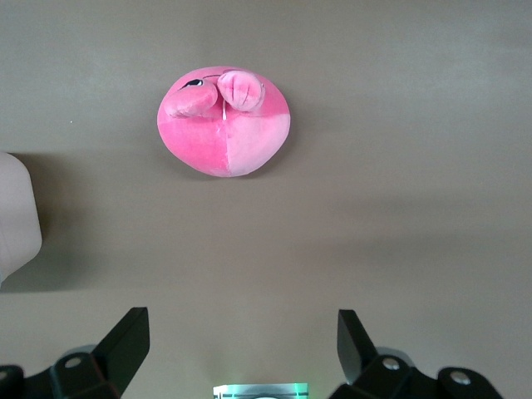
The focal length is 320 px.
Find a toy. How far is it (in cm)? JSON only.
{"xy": [225, 122], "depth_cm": 39.4}
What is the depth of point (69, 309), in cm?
61.2
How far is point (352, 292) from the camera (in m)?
0.61
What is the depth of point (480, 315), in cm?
61.9
